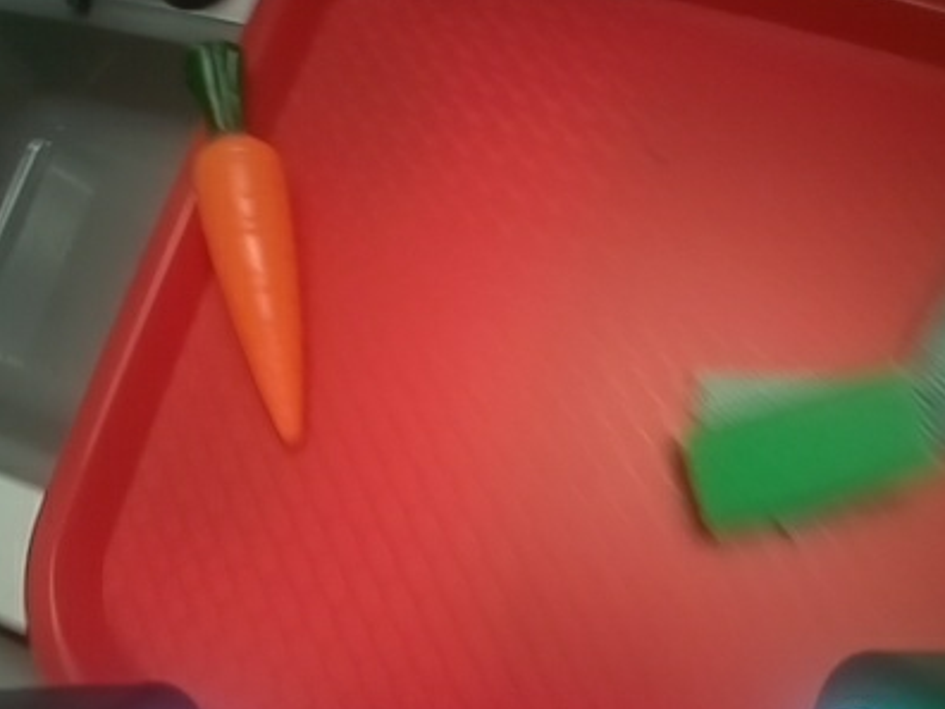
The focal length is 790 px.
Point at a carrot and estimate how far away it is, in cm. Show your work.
Position in the image: (239, 177)
Opposite edges: (210, 251), (293, 237)
Size in pixels = sqrt((293 - 210)^2 + (251 - 237)^2) = 84 px
Real size: about 2.8 cm
Depth = focal length * real size / size in pixels = 790 * 2.8 / 84 = 26.3 cm
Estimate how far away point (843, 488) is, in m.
0.22
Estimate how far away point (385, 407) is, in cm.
25.9
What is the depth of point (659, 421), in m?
0.25
